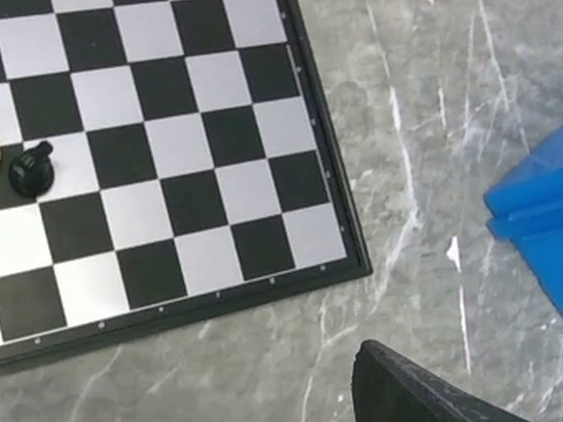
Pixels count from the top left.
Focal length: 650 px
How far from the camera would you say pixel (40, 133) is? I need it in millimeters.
The camera is 357 mm from pixel (40, 133).
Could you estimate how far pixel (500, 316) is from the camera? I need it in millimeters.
Roughly 483 mm from the viewpoint.
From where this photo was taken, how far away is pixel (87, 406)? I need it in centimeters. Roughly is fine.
The depth is 36 cm.
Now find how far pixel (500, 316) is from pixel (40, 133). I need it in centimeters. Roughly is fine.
34 cm or so.
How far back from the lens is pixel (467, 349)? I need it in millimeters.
Its depth is about 466 mm.
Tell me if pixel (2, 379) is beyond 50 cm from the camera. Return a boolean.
False
